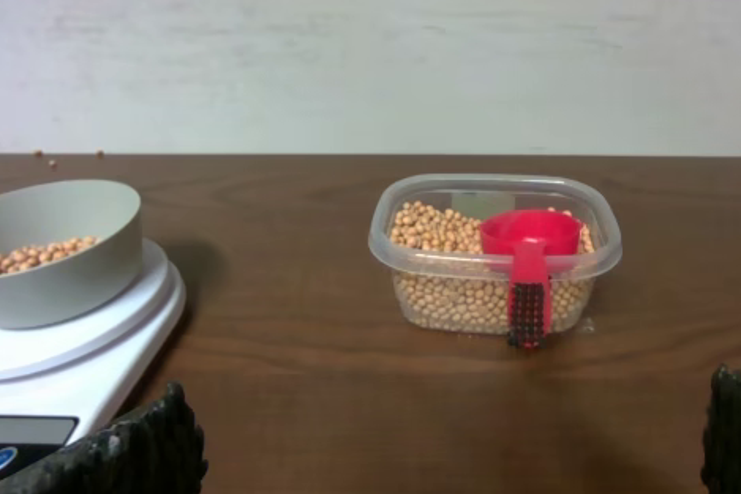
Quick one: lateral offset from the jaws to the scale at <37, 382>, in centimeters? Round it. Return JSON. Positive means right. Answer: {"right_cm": -23}
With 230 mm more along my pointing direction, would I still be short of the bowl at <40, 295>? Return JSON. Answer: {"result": false}
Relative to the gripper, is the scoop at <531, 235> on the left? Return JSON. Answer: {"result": false}
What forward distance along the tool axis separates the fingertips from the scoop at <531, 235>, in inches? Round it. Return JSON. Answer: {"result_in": 10}
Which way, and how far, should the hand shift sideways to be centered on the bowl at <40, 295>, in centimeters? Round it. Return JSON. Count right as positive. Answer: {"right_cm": -22}
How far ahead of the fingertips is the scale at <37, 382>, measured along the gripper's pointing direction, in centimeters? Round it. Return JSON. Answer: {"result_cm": 15}
